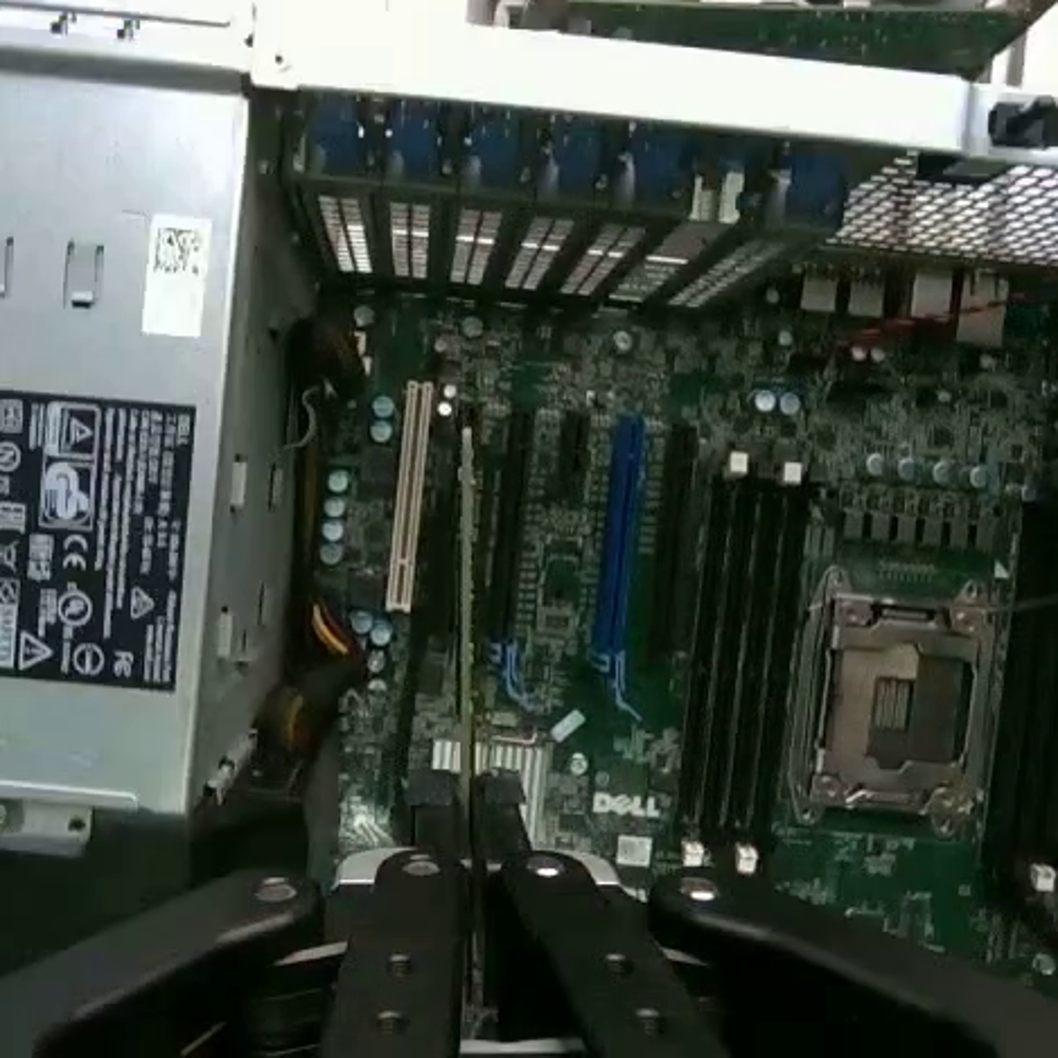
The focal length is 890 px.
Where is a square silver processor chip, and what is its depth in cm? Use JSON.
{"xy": [892, 680], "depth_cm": 34.9}
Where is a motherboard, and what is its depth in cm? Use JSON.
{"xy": [741, 526], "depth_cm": 34.7}
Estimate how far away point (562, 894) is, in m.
0.101
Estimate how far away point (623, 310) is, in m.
0.347
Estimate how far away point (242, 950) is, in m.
0.090
